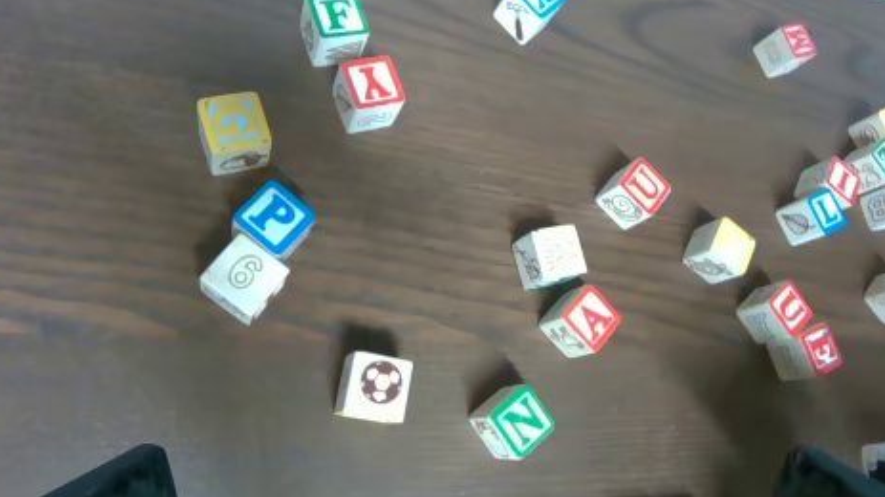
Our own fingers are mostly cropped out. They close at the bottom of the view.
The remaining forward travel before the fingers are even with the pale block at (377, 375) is 7.0 in.
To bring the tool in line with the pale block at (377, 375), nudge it left.
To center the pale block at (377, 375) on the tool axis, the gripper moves 1.8 in left and 4.4 in down.
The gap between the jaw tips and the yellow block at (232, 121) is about 10.5 in.
